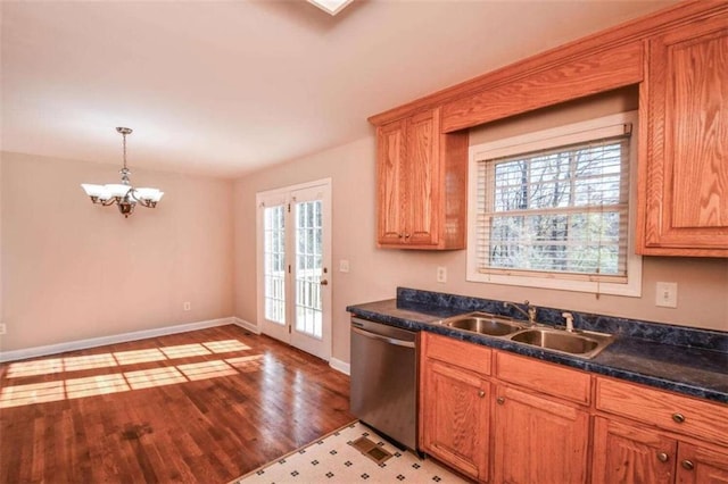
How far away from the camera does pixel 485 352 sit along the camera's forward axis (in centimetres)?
190

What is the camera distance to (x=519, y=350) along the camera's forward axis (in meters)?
1.75

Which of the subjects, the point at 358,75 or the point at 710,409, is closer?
the point at 710,409

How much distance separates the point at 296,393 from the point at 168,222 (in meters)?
3.38

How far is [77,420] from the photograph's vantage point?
2.74 meters

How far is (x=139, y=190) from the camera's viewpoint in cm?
332

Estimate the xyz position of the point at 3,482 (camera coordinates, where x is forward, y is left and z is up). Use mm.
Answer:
(2057, 2144, -1433)

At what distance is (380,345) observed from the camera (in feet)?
7.99

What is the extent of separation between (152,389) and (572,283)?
3.68 m

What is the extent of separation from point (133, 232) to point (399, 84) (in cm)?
433

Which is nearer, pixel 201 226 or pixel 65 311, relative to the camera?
pixel 65 311

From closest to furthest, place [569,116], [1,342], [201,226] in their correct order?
[569,116] → [1,342] → [201,226]

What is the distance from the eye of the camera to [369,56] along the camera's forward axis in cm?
192

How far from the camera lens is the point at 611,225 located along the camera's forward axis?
1979 millimetres

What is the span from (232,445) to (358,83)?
104 inches

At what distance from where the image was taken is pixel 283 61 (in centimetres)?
198

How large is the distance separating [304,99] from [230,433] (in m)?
2.53

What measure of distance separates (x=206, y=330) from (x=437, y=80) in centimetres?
491

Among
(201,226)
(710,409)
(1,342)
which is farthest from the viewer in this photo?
(201,226)

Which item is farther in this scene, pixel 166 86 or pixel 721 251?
pixel 166 86

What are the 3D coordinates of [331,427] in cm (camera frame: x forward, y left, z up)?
(265, 25, -143)

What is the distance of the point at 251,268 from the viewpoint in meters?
5.30

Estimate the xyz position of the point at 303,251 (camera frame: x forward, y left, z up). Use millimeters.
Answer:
(4340, 765, -121)
